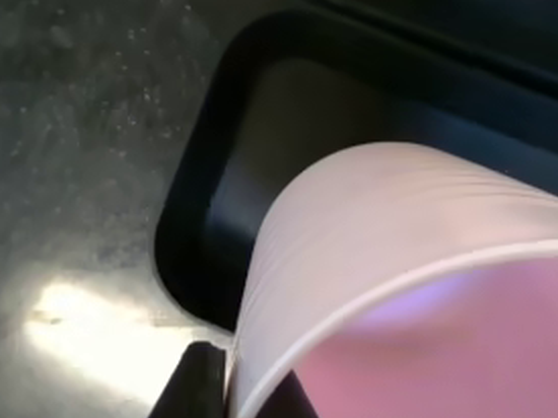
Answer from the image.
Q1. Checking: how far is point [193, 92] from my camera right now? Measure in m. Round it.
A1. 0.21 meters

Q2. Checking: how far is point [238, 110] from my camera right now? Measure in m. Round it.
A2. 0.21 meters

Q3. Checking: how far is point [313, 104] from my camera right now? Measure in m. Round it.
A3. 0.21 meters

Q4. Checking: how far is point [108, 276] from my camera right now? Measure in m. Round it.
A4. 0.21 meters

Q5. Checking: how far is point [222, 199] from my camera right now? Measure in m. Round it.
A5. 0.21 meters

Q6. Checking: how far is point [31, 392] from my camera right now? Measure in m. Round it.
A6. 0.21 meters

